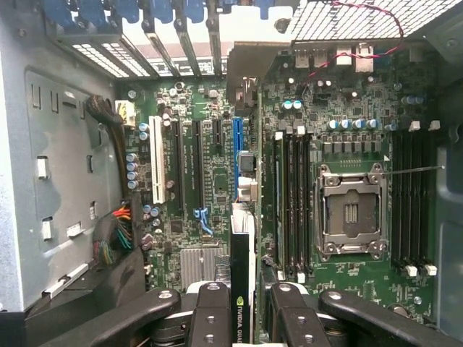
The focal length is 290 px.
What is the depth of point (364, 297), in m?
0.306
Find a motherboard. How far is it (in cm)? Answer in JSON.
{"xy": [328, 144], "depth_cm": 28.7}
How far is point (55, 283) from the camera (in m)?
0.180
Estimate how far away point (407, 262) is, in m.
0.292
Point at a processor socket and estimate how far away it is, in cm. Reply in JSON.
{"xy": [351, 213], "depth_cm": 29.7}
